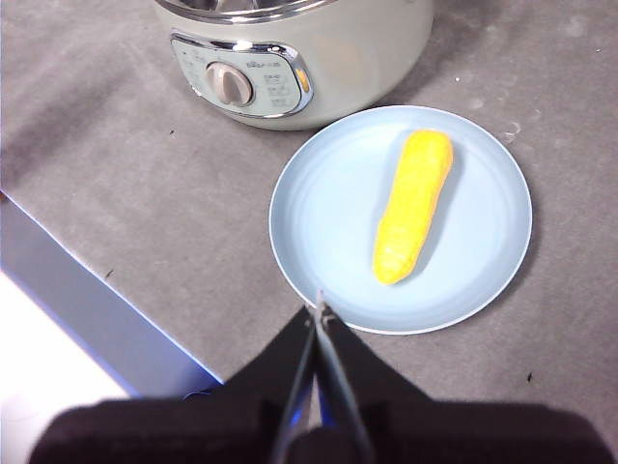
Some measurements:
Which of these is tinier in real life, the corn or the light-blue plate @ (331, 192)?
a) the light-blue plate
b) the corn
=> b
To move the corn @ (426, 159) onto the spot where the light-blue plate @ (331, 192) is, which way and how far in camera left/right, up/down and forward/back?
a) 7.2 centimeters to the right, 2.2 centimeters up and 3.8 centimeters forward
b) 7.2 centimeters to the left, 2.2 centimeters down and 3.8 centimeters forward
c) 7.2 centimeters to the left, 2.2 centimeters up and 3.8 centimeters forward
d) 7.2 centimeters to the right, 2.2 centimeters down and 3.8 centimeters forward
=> b
